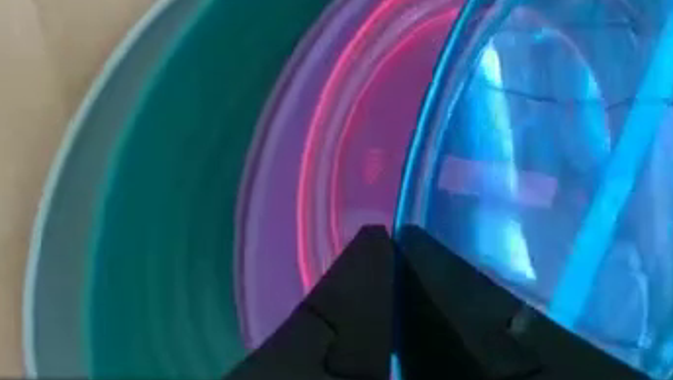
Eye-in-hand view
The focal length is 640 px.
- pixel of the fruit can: Not in view.
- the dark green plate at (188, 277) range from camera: 170 mm.
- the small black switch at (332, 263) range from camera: Small black switch not found.
